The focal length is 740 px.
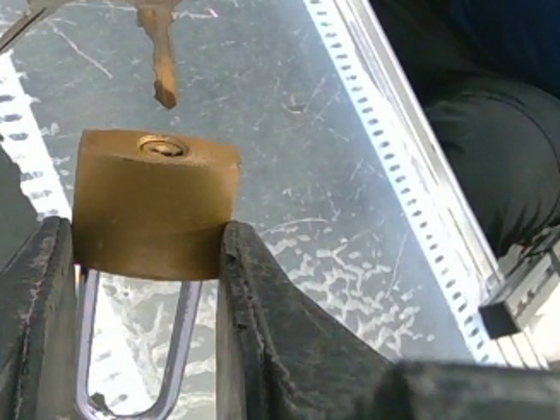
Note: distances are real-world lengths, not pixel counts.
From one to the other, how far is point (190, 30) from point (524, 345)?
0.42m

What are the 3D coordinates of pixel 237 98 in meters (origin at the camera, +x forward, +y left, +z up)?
(0.530, 0.032, 0.080)

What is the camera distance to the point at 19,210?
0.35m

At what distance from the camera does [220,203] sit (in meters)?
0.14

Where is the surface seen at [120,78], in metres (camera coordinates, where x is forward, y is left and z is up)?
(0.443, 0.098, 0.081)

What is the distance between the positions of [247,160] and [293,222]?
54mm

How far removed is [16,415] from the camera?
0.08 meters

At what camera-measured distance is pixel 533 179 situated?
0.81 metres

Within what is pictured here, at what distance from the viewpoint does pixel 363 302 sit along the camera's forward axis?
556 millimetres

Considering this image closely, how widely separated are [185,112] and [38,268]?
37.7 cm

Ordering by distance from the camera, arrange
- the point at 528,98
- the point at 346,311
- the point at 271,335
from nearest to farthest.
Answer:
the point at 271,335
the point at 346,311
the point at 528,98

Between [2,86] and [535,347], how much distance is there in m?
0.55

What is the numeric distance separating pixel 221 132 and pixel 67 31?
0.422 ft

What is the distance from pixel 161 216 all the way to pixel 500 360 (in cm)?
59.8

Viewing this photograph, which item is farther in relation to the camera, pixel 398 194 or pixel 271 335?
pixel 398 194

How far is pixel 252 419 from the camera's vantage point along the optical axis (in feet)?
0.26

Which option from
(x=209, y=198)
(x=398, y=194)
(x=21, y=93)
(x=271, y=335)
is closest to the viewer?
(x=271, y=335)

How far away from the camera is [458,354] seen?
0.63 metres

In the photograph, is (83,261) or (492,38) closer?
(83,261)

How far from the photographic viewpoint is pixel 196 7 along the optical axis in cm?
53.0

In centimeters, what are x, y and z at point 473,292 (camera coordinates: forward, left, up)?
(68.9, -16.3, -7.0)

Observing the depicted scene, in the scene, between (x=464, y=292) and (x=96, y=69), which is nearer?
(x=96, y=69)

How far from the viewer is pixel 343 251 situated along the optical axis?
0.56m
